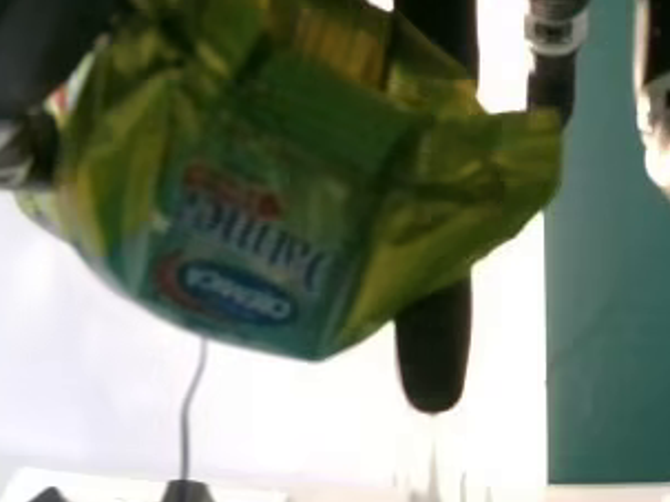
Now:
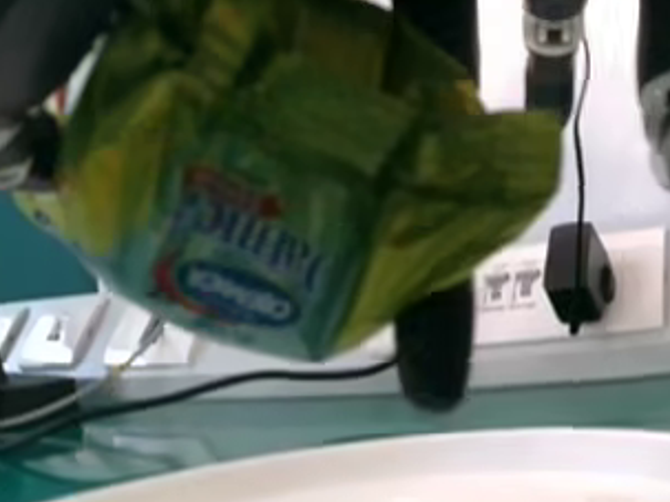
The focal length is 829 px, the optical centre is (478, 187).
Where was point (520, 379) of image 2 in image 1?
out of view
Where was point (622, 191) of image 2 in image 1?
[257, 445]
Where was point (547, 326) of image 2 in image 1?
out of view
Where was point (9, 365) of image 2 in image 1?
out of view
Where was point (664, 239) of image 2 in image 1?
out of view
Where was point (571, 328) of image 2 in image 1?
out of view
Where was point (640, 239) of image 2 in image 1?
out of view
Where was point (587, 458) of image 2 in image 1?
out of view
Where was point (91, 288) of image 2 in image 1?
out of view
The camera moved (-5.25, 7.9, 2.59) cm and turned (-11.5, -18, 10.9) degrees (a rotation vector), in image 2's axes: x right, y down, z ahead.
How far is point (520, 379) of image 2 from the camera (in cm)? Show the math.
Match in image 1: out of view, so can't triangulate
Depth by eye ≈ 56.8 cm
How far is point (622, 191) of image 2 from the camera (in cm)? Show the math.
Match in image 1: (257, 445)
Lens distortion: too large to triangulate
Depth by eye ≈ 64.7 cm
